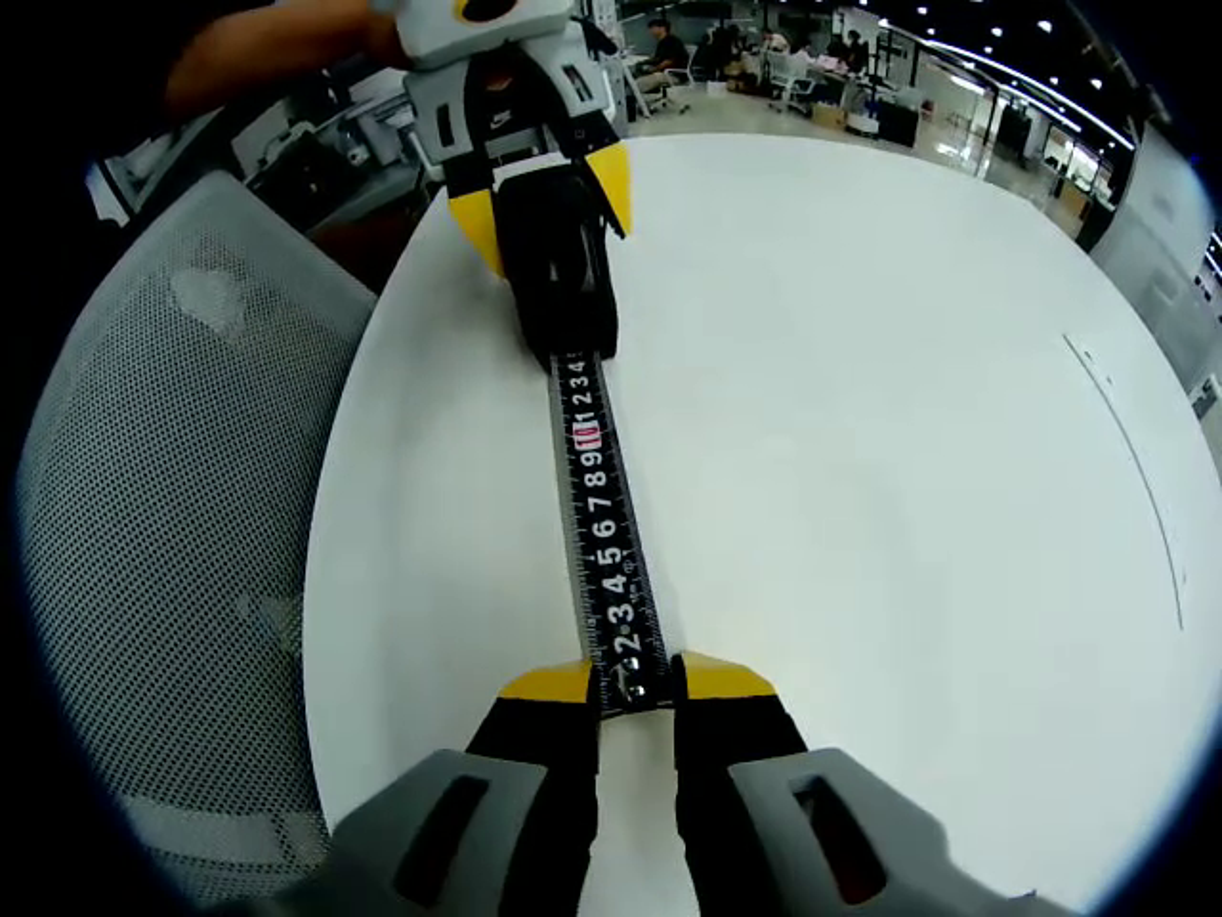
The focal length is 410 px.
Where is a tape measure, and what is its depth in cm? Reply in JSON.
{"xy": [617, 612], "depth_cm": 12.7}
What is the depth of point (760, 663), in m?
0.123
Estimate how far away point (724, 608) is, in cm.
13.4
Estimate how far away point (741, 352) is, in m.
0.190
